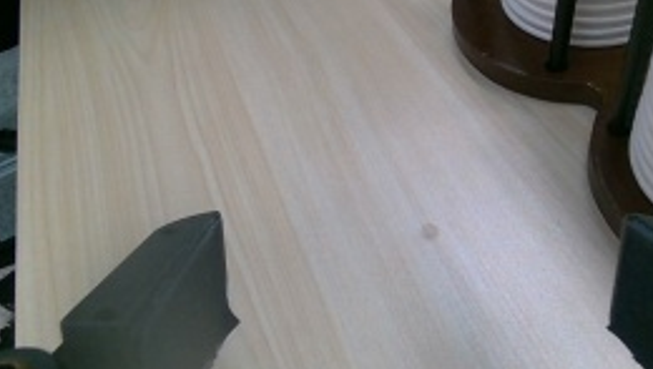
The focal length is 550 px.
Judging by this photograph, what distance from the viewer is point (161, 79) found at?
0.902 ft

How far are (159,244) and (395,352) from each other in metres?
0.10

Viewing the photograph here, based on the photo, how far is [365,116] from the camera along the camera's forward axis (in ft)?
0.74

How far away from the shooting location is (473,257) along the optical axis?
0.573 ft

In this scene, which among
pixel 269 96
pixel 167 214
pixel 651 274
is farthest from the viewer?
pixel 269 96

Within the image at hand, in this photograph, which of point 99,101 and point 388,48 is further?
point 99,101

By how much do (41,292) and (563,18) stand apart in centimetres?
21.4

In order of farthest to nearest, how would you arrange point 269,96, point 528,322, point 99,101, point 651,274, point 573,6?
1. point 99,101
2. point 269,96
3. point 573,6
4. point 528,322
5. point 651,274

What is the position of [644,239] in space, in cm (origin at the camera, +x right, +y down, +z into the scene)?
(5.1, 0.9, 8.2)

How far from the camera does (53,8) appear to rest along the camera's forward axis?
345 mm

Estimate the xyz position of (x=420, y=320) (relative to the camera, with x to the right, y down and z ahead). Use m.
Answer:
(0.029, 0.042, 0.166)

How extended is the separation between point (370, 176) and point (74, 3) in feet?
0.79

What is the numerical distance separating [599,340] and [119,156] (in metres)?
0.20

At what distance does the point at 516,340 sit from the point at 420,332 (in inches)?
1.12

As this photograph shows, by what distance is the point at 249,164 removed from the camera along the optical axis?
225 millimetres

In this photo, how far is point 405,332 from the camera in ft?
0.54

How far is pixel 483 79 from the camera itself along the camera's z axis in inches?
8.73

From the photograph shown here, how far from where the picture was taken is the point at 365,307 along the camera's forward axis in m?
0.17

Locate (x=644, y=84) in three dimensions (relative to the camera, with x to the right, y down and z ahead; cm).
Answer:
(9.5, -3.0, 15.7)

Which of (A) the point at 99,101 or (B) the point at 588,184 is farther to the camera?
(A) the point at 99,101

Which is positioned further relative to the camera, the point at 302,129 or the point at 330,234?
the point at 302,129

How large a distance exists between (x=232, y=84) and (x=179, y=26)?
0.07 m

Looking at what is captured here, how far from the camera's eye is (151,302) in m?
0.07
